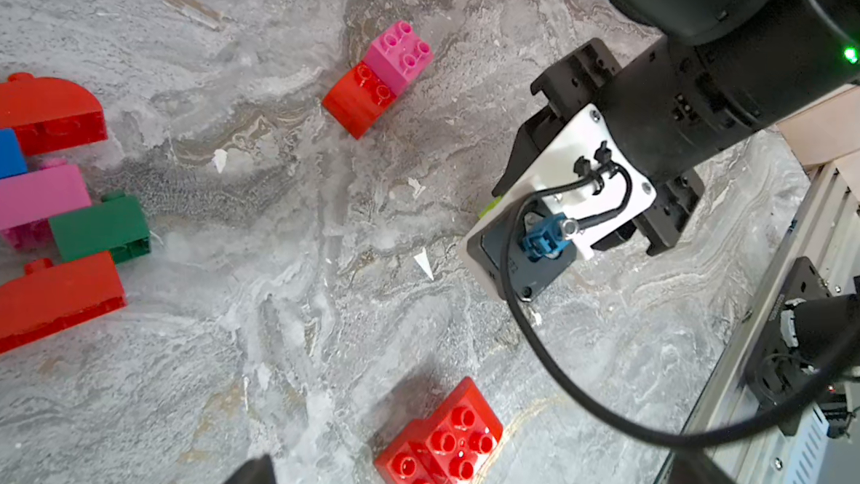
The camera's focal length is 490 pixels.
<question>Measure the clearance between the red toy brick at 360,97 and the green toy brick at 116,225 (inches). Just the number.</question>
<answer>4.6</answer>
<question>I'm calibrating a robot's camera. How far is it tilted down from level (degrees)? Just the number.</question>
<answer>60</answer>
